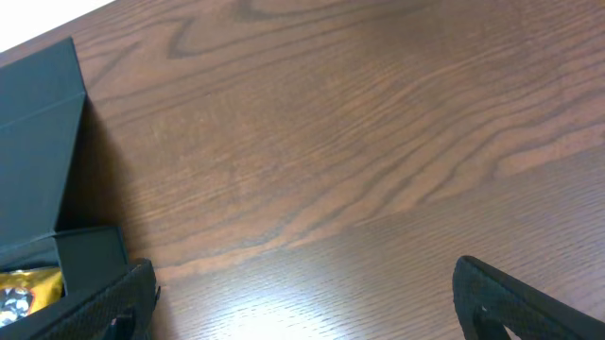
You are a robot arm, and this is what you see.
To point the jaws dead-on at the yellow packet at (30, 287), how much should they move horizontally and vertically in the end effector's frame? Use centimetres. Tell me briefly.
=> You'd move 29.5 cm to the left and 18.5 cm down.
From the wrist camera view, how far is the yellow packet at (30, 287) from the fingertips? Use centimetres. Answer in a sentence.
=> The distance from the fingertips to the yellow packet at (30, 287) is 39.0 cm.
